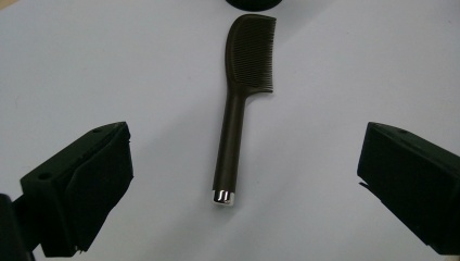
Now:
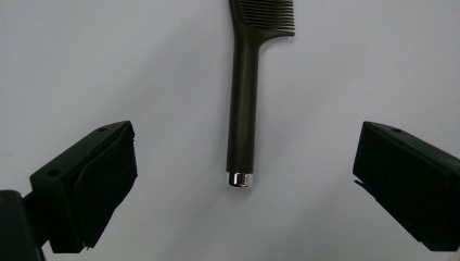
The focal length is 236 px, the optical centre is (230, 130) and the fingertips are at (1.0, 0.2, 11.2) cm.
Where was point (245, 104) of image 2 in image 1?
[232, 136]
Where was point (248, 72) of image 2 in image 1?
[236, 114]
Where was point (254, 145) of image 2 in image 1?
[238, 169]
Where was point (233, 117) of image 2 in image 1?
[222, 146]
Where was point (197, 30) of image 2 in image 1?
[200, 85]
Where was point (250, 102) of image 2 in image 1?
[236, 136]
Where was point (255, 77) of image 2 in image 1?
[241, 118]
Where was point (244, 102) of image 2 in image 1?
[231, 135]
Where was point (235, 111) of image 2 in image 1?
[224, 141]
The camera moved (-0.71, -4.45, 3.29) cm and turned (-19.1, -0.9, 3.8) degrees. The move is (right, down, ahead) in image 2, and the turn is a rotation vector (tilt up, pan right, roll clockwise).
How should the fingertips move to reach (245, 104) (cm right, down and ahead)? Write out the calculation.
Match in image 1: (232, 136)
Lens distortion: small
Without the rotation = (232, 136) rotated by (19.1, 0.9, -3.8) degrees = (234, 55)
Shift in y = 55 - 104 = -49 px
Pixels from centre = 55 - 130 = -75 px
Depth = (focal length · move down - pixels from centre · move ahead) / shift = (236 · (-4.45) - (-75) · 3.29) / (-49) = (-1050.2 - (-246.75)) / (-49) = -803.45 / (-49) = 16.4 cm
Right of the camera = (x - centre x) · depth / focal length = (245 - 230) · 16.4 / 236 = 1.0 cm
Down from the camera = (y - centre y) · depth / focal length = (104 - 130) · 16.4 / 236 = -1.8 cm
Offset = (right, down, depth) - fingertips = (1.0, -1.8, 16.4) - (1.0, 0.2, 11.2) = (0.0, -2.0, 5.2) cm
Would closing now pinch that exact spot? no
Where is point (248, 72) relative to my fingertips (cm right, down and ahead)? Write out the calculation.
Match in image 1: (236, 114)
Lens distortion: small
Without the rotation = (236, 114) rotated by (19.1, 0.9, -3.8) degrees = (236, 29)
Shift in y = 29 - 72 = -43 px
Pixels from centre = 29 - 130 = -101 px
Depth = (focal length · move down - pixels from centre · move ahead) / shift = (236 · (-4.45) - (-101) · 3.29) / (-43) = (-1050.2 - (-332.29)) / (-43) = -717.91 / (-43) = 16.7 cm
Right of the camera = (x - centre x) · depth / focal length = (248 - 230) · 16.7 / 236 = 1.3 cm
Down from the camera = (y - centre y) · depth / focal length = (72 - 130) · 16.7 / 236 = -4.1 cm
Offset = (right, down, depth) - fingertips = (1.3, -4.1, 16.7) - (1.0, 0.2, 11.2) = (0.3, -4.3, 5.5) cm
Would closing now pinch that exact spot? no
